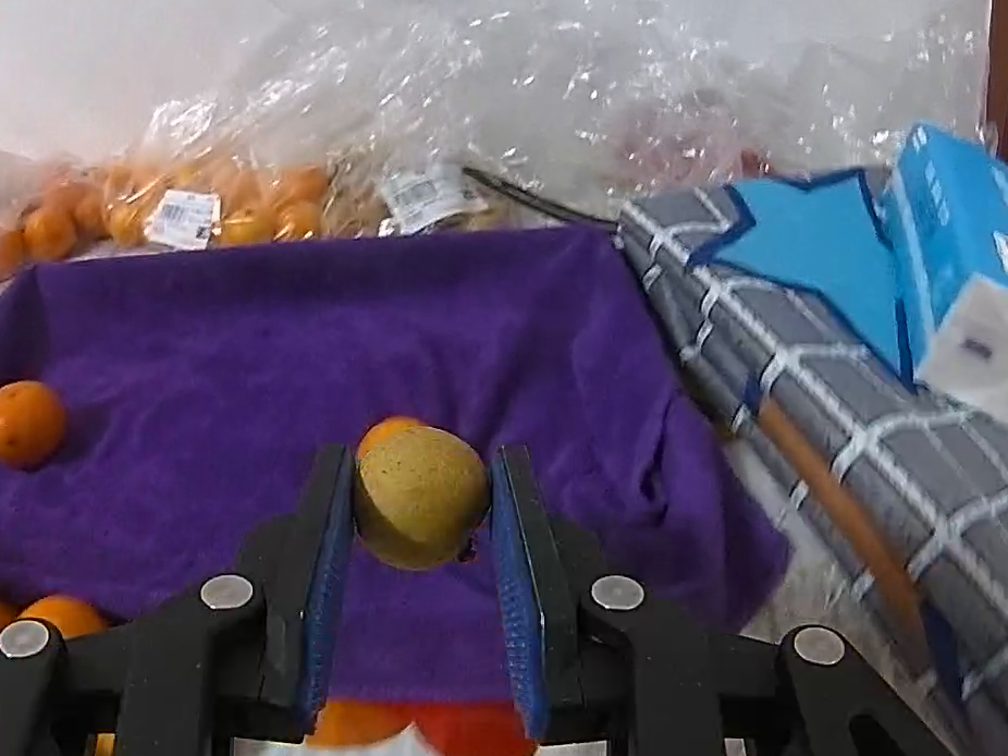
How wide is the small yellow-green fruit, for grasping purposes?
(A) 50 mm
(B) 23 mm
(C) 34 mm
(B)
For this image, determine the depth of the small yellow-green fruit.
(A) 107 mm
(B) 54 mm
(C) 76 mm
(A)
Please tell me the depth of the blue tissue pack as seen from the camera.
(A) 90 mm
(B) 252 mm
(C) 179 mm
(D) 127 mm
(C)
